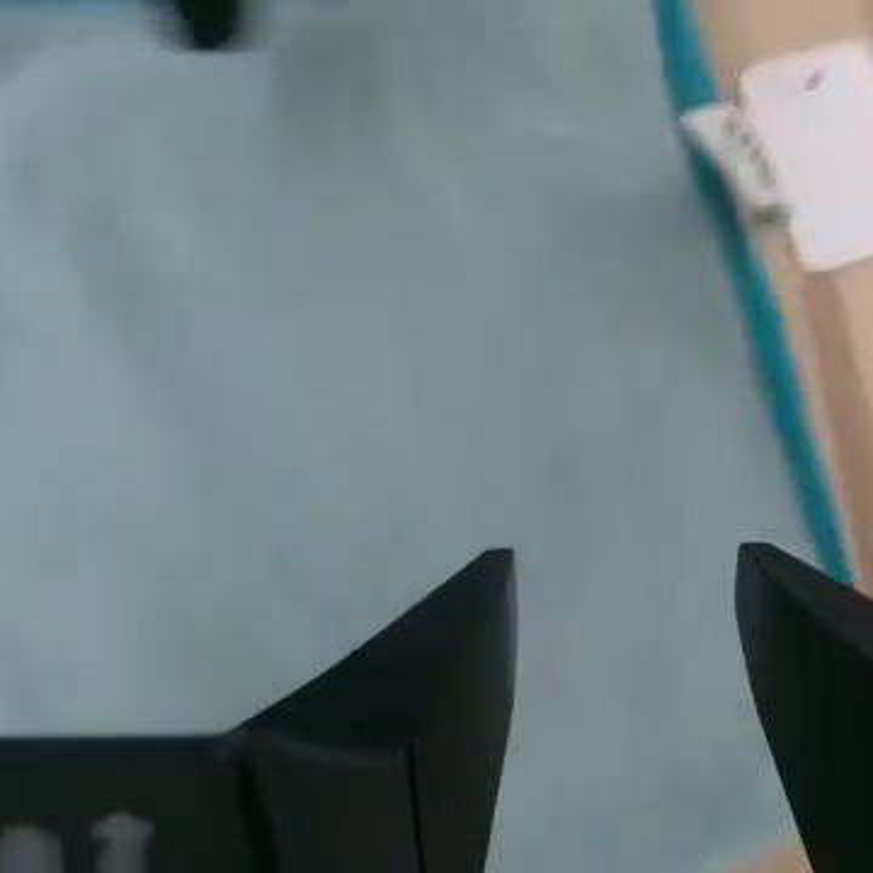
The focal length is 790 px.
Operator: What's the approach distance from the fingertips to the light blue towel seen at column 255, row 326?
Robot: 53 mm.
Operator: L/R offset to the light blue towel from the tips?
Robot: It's 67 mm to the left.
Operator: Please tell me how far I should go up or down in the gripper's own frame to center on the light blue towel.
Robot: Around 25 mm up, I think.
